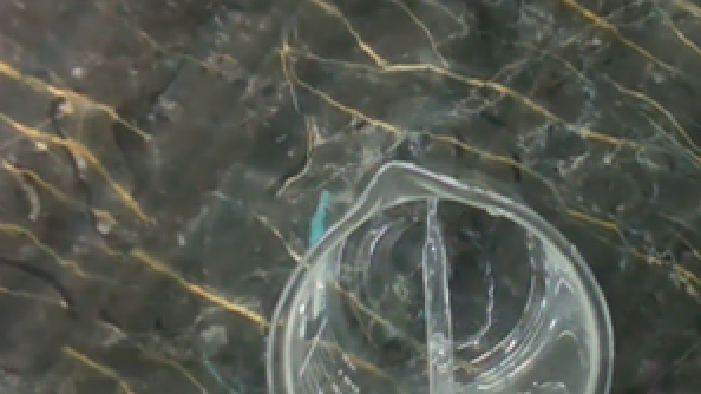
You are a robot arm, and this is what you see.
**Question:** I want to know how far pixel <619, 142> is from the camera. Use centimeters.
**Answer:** Roughly 36.0 centimeters.

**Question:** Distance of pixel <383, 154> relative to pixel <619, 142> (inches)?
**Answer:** Roughly 3.2 inches.

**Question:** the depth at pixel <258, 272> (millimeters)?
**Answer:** Roughly 376 millimeters.

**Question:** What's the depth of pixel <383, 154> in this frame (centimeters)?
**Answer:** Roughly 36.8 centimeters.

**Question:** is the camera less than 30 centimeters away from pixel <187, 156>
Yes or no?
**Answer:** No.

